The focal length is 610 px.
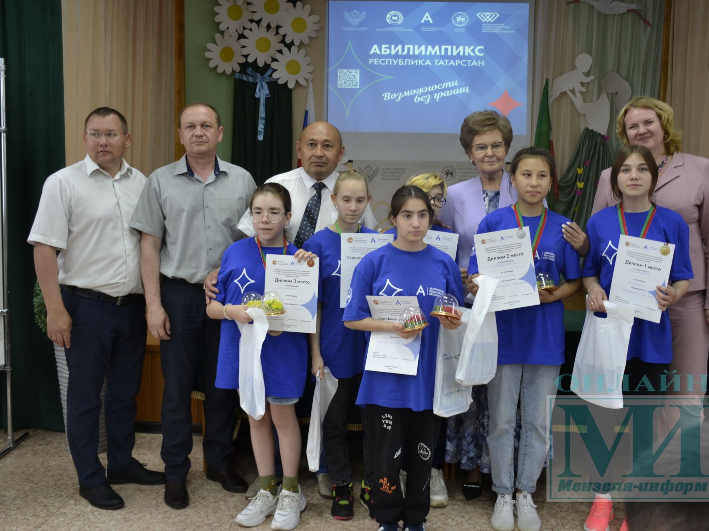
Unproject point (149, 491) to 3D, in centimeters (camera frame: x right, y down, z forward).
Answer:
(-100, 111, 303)

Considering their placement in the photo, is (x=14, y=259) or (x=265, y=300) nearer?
(x=265, y=300)

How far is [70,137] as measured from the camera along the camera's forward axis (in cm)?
401

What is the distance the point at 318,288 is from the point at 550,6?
12.7 feet

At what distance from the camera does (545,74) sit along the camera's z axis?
5.18 metres

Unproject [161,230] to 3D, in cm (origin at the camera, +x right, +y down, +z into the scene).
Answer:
(-90, -16, 290)

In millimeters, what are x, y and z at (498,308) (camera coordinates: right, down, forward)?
(578, 171, 2454)

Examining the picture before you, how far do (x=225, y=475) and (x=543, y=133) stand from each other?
378 cm

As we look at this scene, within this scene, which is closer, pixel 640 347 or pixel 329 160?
pixel 640 347

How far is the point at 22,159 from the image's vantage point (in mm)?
3794

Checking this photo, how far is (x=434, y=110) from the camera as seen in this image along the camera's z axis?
5.19 m

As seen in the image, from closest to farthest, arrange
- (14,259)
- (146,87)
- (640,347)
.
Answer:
1. (640,347)
2. (14,259)
3. (146,87)

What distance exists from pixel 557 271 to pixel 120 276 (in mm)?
1963

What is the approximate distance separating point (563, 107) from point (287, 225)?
335 cm

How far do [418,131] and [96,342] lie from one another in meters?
3.29

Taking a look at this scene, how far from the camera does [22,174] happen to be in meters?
3.79

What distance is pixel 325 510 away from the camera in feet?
9.24

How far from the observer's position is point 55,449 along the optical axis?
11.8 ft

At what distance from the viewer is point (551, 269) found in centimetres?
254

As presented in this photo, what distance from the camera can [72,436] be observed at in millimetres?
2860

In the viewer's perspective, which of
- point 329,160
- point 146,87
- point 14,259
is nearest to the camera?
point 329,160

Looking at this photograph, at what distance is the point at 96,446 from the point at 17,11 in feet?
8.73
